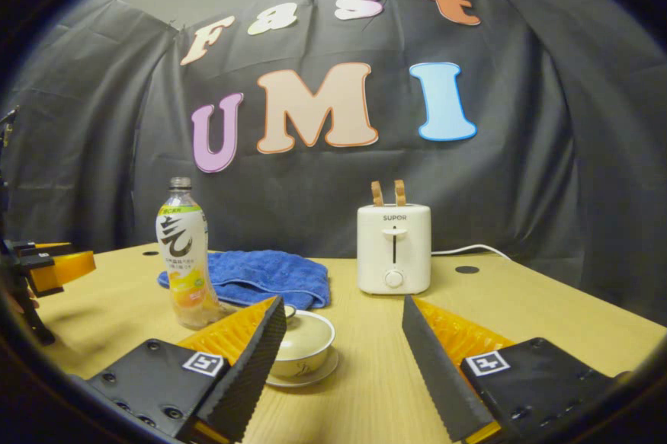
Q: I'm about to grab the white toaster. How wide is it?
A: Roughly 133 mm.
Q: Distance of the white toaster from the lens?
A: I'd say 422 mm.
